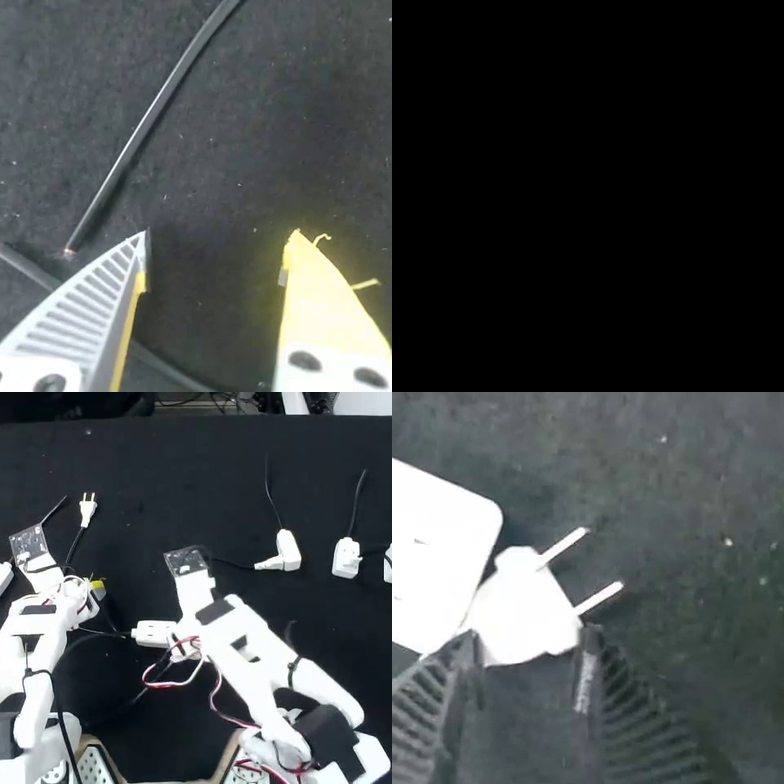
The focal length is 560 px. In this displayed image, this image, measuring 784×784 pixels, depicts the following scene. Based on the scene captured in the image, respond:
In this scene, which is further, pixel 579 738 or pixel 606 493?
pixel 579 738

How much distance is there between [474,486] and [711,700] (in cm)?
7.1

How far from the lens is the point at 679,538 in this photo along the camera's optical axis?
11.8 centimetres

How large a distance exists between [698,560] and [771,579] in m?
0.016

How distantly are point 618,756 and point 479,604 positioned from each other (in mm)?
43

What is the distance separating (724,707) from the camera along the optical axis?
0.433ft

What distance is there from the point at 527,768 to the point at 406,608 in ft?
0.173

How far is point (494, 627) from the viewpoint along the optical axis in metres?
0.118

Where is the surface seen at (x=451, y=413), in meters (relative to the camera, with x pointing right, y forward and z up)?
(-0.027, 0.109, 0.034)

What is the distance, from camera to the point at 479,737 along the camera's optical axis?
13.6cm

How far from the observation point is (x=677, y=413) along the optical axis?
0.108m

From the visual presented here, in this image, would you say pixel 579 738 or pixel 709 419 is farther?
pixel 579 738

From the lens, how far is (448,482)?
0.374ft

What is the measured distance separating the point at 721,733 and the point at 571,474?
0.069 metres

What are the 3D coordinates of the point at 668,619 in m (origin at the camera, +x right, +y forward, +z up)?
(0.017, 0.124, -0.007)

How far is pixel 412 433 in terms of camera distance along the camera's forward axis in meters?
0.110

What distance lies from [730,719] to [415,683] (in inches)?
2.82

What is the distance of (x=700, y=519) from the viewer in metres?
0.116

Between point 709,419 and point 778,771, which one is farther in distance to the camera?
point 778,771

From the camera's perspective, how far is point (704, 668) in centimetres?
12.8

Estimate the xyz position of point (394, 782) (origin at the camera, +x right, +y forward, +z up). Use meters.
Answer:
(-0.030, 0.087, -0.030)
